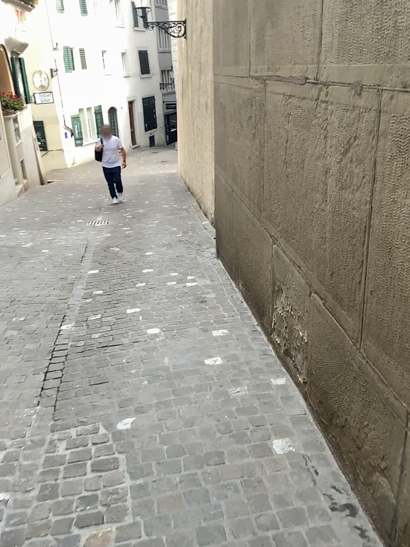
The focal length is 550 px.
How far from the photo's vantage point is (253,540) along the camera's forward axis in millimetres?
1938

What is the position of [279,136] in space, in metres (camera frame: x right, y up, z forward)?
(0.40, 0.73, 2.94)

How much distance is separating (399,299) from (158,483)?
1.30m

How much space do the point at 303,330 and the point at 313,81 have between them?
46.6 inches

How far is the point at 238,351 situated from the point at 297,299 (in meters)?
0.81

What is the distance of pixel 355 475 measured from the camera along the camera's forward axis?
2.13 m

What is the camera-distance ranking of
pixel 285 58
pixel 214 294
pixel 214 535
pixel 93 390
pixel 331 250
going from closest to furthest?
pixel 214 535
pixel 331 250
pixel 285 58
pixel 93 390
pixel 214 294

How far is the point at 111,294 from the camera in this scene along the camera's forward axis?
191 inches

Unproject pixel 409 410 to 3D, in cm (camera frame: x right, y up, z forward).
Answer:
(60, -41, 161)

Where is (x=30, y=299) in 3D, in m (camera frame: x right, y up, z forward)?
(-1.53, -0.23, 4.87)

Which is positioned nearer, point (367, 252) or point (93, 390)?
point (367, 252)

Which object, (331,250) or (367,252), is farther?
(331,250)

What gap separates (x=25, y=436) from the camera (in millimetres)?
2748

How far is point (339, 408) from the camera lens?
2.26 m

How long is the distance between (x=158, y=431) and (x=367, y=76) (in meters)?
1.84

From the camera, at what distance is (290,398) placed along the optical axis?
2.86m

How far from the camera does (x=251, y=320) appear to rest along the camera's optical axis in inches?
159

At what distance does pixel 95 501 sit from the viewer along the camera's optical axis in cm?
222

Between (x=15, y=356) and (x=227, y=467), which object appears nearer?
(x=227, y=467)

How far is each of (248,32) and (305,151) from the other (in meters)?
1.54

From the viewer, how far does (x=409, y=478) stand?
1624 mm

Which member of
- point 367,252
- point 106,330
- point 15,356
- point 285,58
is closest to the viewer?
point 367,252

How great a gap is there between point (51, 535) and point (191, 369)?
4.58 feet
